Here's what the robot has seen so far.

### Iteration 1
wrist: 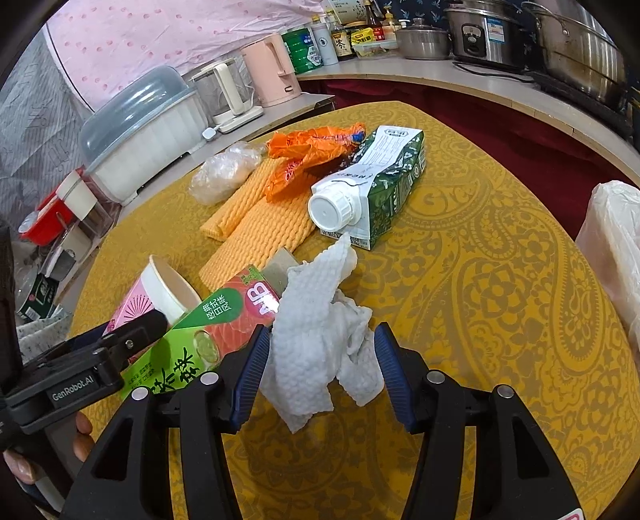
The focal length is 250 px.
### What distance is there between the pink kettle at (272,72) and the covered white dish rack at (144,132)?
Roughly 41 centimeters.


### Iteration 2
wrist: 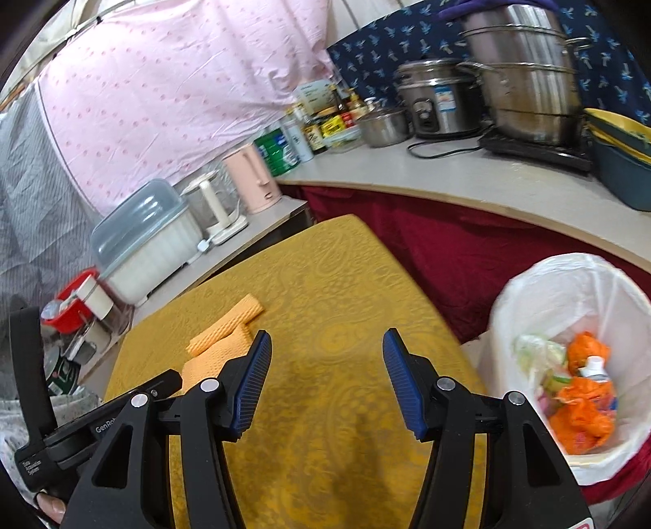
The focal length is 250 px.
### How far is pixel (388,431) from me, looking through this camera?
Roughly 18 centimeters.

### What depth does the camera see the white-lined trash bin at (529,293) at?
Roughly 21 centimeters.


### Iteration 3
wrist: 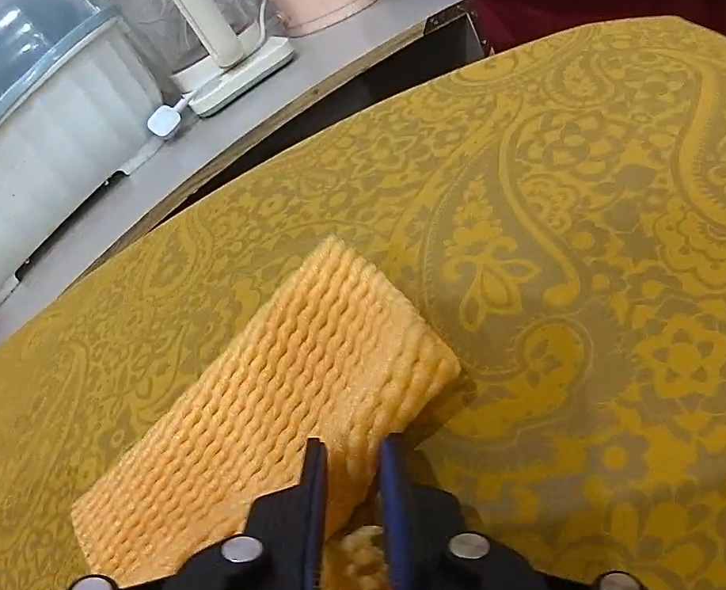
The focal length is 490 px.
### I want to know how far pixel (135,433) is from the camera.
Roughly 19 centimeters.

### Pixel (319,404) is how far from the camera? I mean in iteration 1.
Roughly 11 centimeters.

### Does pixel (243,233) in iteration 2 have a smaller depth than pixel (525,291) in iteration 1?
No.

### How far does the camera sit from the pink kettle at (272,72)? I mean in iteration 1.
Roughly 57 centimeters.

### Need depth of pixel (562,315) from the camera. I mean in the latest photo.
Roughly 13 centimeters.

